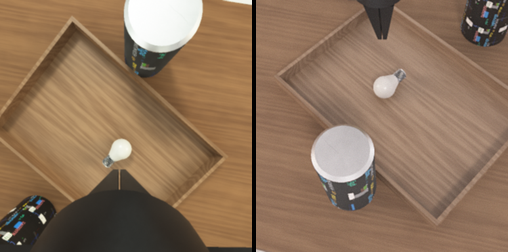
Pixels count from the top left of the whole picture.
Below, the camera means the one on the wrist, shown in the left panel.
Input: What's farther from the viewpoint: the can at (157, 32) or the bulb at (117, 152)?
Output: The bulb is farther.
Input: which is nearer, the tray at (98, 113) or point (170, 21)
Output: Closer: point (170, 21)
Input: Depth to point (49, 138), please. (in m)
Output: About 0.262m from the camera.
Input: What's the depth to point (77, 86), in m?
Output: Depth: 0.252m.
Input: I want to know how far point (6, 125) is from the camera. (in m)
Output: It's 0.259m away.
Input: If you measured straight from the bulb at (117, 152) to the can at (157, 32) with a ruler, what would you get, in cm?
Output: Close to 16.1cm.
